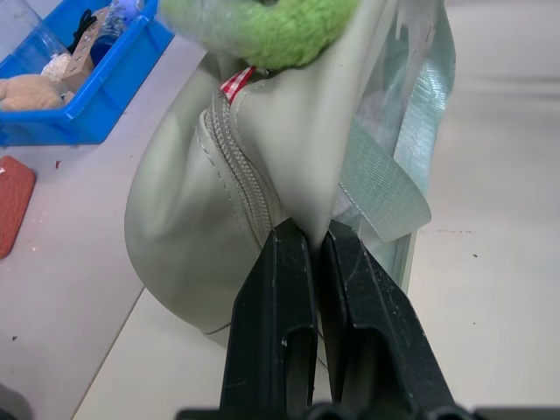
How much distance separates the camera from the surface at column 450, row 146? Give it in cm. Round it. 25 centimetres
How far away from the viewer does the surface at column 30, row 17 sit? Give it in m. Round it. 0.46 metres
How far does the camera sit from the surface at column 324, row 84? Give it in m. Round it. 0.09 metres
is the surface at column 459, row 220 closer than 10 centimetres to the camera Nope
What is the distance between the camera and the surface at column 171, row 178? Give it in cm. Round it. 11 centimetres
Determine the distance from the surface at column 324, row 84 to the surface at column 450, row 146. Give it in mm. 198 millimetres
